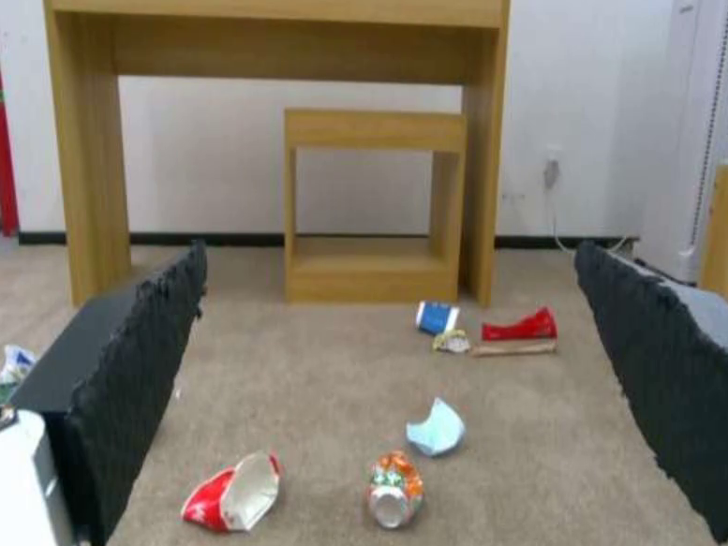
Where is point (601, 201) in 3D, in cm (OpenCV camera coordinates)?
(111.0, -25.1, 208.4)

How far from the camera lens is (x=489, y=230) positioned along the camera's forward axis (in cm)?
142.5

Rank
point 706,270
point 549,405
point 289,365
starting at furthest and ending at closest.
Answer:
point 706,270
point 289,365
point 549,405

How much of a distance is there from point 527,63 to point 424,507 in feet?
5.53

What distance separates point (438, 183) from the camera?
5.480 feet

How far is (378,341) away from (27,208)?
1.66m

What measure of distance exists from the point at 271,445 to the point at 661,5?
215.3 centimetres

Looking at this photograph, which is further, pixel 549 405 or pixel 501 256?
pixel 501 256

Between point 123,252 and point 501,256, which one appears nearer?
point 123,252

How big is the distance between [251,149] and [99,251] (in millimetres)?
697

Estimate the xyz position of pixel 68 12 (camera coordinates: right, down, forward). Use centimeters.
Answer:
(-86.7, -57.4, 126.2)

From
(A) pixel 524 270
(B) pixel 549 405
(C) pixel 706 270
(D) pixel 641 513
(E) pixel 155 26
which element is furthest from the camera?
(A) pixel 524 270

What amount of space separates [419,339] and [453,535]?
58.5 cm

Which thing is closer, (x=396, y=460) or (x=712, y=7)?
(x=396, y=460)

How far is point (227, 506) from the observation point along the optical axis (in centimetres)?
66.8

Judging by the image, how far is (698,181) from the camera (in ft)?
4.99

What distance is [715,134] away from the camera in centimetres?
148.3

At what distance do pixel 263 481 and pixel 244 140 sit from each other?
1.43 meters

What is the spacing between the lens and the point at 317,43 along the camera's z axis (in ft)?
5.26

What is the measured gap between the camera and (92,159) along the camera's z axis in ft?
4.66

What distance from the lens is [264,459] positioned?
71.3 cm

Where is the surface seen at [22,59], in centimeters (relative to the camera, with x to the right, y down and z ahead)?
(-139.6, -65.6, 175.7)

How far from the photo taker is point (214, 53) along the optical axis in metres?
1.58
